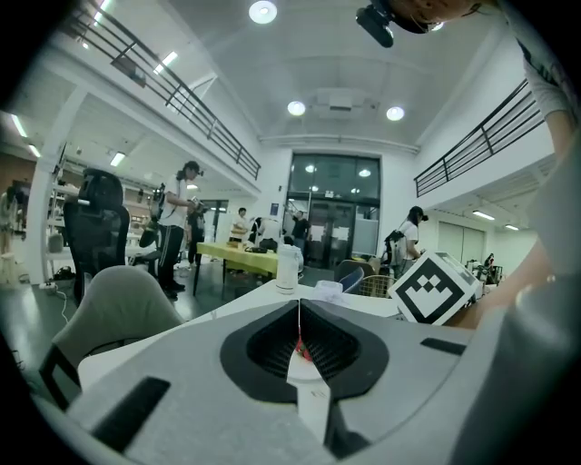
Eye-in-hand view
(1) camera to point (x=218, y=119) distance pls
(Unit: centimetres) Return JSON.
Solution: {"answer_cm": 282.1}
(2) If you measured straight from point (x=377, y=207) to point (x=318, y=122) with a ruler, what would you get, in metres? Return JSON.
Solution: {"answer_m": 4.119}
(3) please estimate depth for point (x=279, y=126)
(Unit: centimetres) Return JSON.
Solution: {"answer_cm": 496.1}
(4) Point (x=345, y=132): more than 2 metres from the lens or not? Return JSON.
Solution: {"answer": true}
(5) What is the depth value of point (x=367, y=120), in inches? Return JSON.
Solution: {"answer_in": 152.9}
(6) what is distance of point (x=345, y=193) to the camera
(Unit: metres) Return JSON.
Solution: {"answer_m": 5.142}
